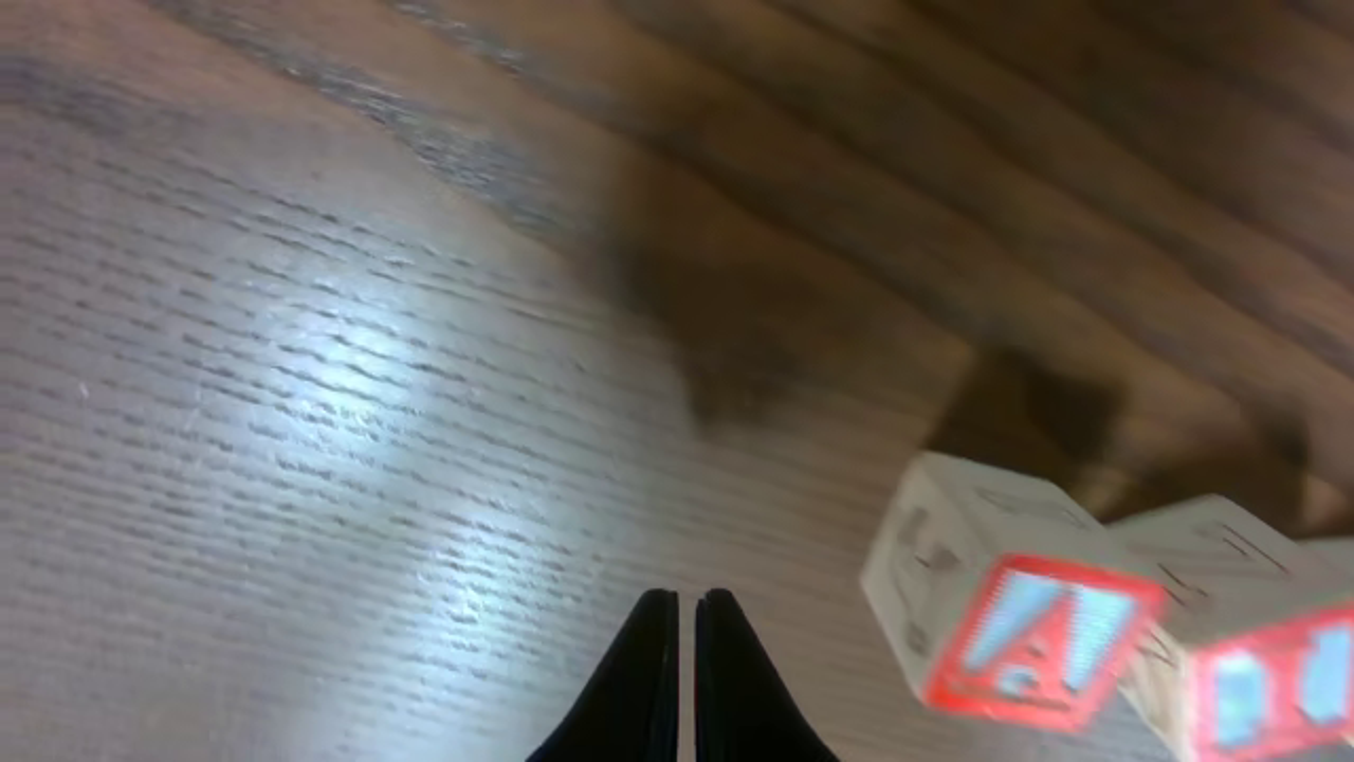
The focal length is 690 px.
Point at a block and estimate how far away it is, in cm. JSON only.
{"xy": [1018, 604], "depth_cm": 9.9}
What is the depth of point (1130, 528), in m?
0.130
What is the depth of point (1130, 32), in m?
0.099
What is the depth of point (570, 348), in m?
0.110
